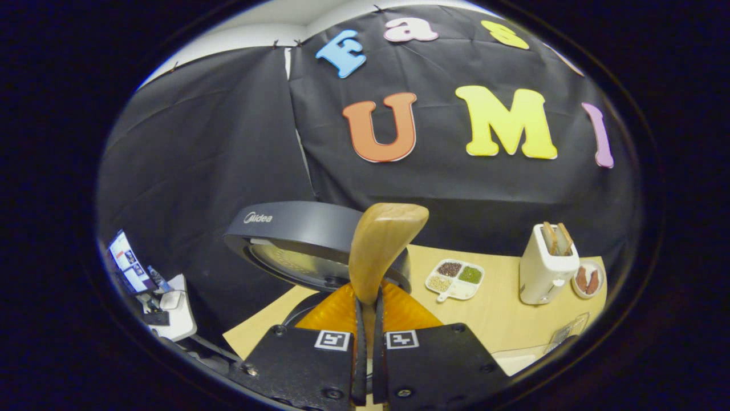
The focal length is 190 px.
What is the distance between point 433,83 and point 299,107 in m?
0.584

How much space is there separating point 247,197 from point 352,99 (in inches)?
30.23

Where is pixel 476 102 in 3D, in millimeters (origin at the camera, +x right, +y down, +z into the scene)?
(387, -422, 445)

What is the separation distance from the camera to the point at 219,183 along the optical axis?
72.5cm

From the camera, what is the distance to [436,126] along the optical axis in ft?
1.812

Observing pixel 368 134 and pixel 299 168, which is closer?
pixel 368 134

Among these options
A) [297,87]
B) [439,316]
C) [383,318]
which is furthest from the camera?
[297,87]

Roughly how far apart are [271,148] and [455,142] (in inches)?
31.38

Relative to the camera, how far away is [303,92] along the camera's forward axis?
637 mm

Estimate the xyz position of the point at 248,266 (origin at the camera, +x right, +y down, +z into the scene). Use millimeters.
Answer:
(-704, 394, 901)

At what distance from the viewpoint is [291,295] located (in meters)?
0.464

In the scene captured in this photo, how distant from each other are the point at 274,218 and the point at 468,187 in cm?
63.6

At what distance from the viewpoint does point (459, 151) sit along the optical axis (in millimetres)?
547

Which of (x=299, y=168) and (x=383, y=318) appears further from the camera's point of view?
(x=299, y=168)

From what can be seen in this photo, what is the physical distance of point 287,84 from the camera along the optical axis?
2.022 feet

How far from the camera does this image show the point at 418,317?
8.0 cm

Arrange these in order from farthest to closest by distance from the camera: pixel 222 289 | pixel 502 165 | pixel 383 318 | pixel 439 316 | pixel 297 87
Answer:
pixel 222 289
pixel 297 87
pixel 502 165
pixel 439 316
pixel 383 318

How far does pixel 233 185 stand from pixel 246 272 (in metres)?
0.585

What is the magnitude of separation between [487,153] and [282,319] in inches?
33.40

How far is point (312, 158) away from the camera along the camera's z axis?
83.1 centimetres

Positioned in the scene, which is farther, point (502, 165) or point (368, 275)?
point (502, 165)

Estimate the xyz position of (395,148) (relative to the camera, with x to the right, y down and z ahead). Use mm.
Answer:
(114, -259, 650)

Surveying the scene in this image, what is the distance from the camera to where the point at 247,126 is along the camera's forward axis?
712 millimetres
